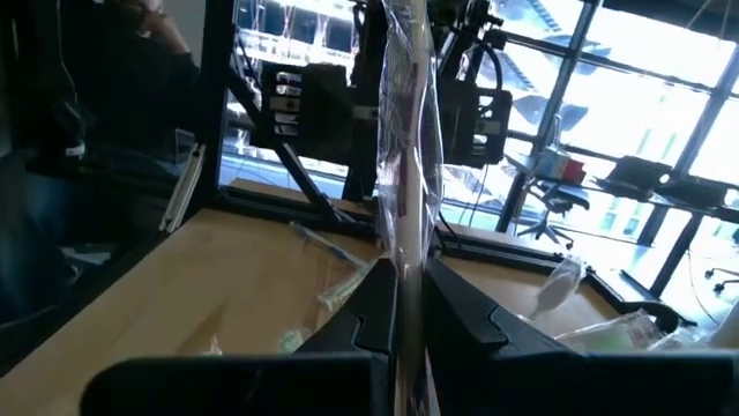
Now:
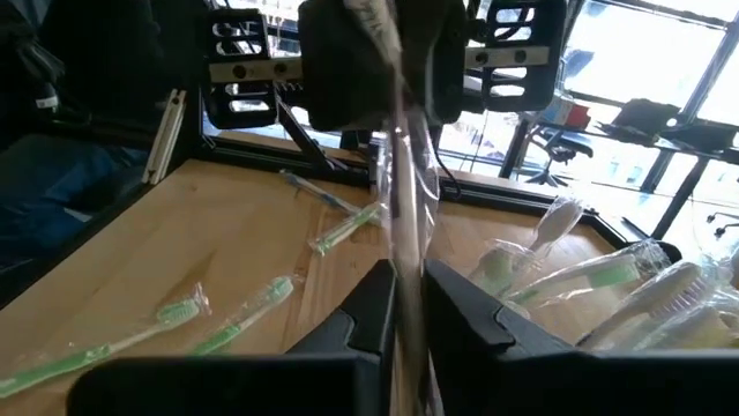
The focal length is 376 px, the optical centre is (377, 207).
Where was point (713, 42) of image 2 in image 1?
[697, 105]
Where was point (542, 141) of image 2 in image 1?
[539, 192]
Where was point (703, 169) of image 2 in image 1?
[698, 224]
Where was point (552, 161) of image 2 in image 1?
[549, 211]
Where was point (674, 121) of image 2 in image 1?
[667, 178]
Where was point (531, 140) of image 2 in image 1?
[529, 191]
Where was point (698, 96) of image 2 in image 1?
[688, 154]
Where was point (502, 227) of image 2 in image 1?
[501, 282]
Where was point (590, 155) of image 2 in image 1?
[586, 207]
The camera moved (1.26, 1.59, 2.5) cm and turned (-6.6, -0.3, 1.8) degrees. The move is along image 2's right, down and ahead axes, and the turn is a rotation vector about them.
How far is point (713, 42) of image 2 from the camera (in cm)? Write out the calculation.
Same point in image 1: (697, 105)
Lens distortion: small
Without the rotation = (697, 105) rotated by (6.6, 0.3, -1.8) degrees = (709, 45)
Parallax in x = 709 - 713 = -4 px, too small to triangulate
Estimated depth ≈ 314.8 cm
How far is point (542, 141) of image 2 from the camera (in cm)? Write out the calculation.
Same point in image 1: (539, 192)
Lens distortion: small
Without the rotation = (539, 192) rotated by (6.6, 0.3, -1.8) degrees = (542, 143)
Parallax in y = 143 - 141 = 2 px, too small to triangulate
Estimated depth ≈ 301.4 cm
